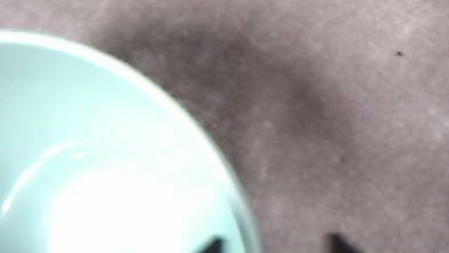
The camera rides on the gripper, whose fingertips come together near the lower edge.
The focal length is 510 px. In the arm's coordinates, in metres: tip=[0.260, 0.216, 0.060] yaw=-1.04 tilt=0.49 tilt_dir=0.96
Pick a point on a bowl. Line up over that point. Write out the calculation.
Bowl: pixel (63, 186)
Going straight down, the gripper lands at: (278, 251)
Error right in the picture ≈ -0.076 m
Error up in the picture ≈ 0.013 m
Picture right, in the arm's axes = (cos(yaw), sin(yaw)) = (cos(-1.04), sin(-1.04)) = (0.506, -0.862)
Picture up, in the arm's axes = (-sin(yaw), cos(yaw)) = (0.862, 0.506)
Move = error right × picture right + error up × picture up = -0.076 × (0.506, -0.862) + 0.013 × (0.862, 0.506) = (-0.027, 0.072) m
Goal = tip + move = (0.260, 0.216) + (-0.027, 0.072) = (0.233, 0.288) m
Length of the move = √((-0.027)² + 0.072²) = 0.077 m
Lined up before the move (within 0.02 m)? 0.077 ≥ 0.02, so no
